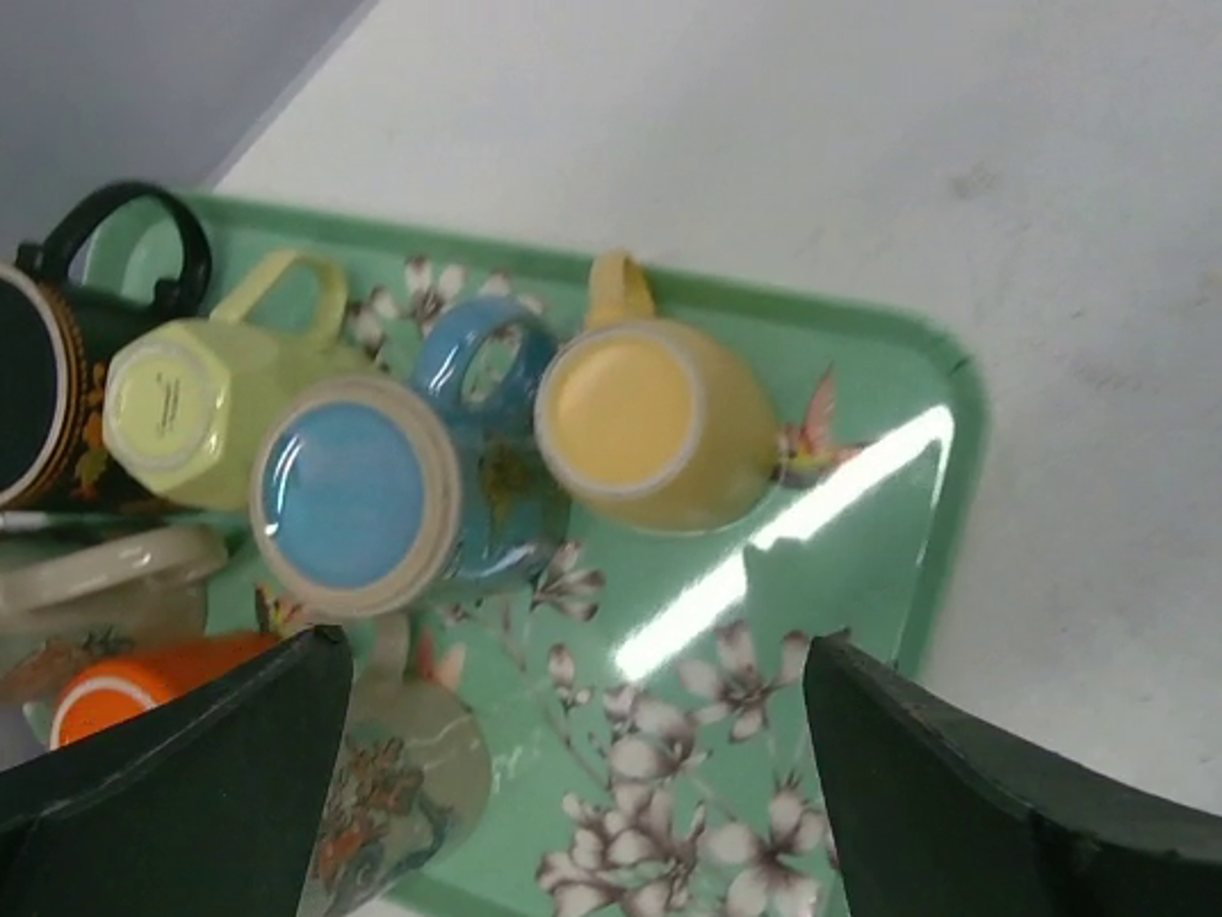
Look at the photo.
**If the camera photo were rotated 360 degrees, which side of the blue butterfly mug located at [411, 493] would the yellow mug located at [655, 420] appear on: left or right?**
right

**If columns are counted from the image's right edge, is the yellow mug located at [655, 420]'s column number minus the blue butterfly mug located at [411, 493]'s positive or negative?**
negative

